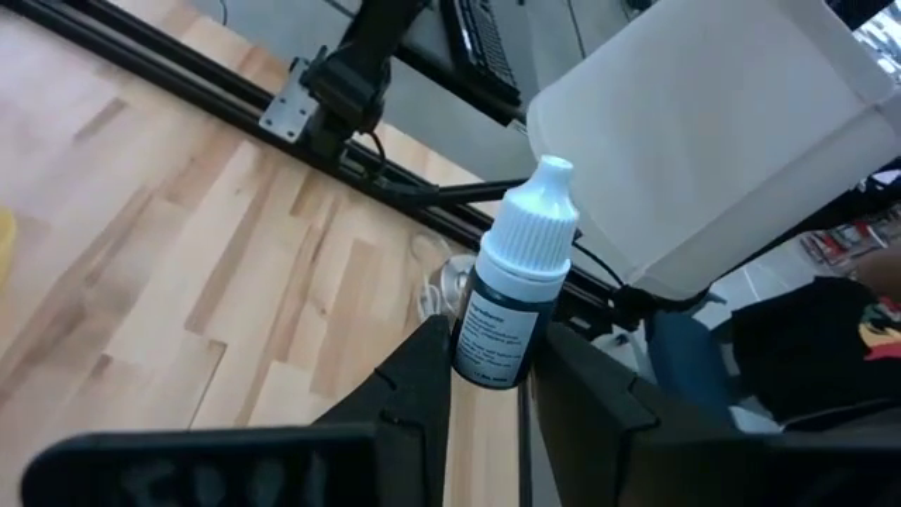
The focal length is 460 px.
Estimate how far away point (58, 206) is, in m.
0.416
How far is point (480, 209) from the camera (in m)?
0.777
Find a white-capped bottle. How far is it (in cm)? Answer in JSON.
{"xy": [510, 283], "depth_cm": 8.3}
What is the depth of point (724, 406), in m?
1.788
